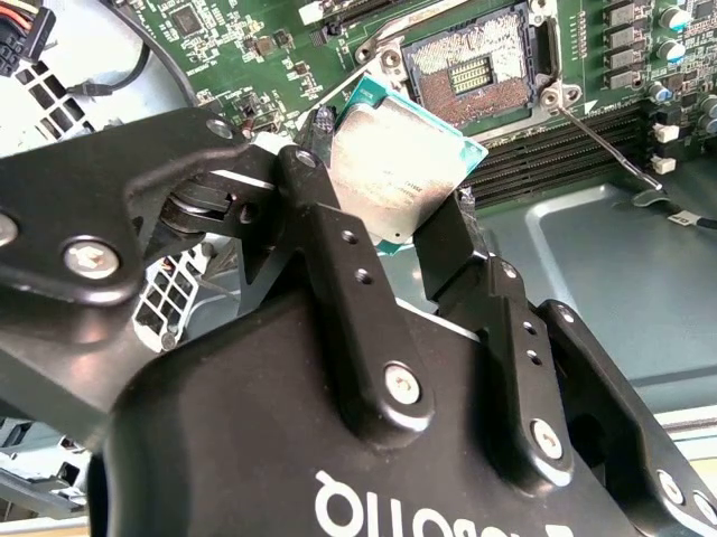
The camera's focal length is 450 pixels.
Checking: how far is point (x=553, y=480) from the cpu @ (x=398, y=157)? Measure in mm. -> 103 mm.
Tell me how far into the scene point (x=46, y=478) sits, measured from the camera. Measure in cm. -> 21.5 cm.
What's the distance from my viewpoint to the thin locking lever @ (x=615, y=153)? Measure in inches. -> 7.8 in.
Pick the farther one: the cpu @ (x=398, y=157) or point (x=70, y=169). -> The cpu @ (x=398, y=157).
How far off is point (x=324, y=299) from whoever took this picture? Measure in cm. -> 8.2 cm.
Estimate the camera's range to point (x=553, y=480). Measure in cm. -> 6.9 cm.
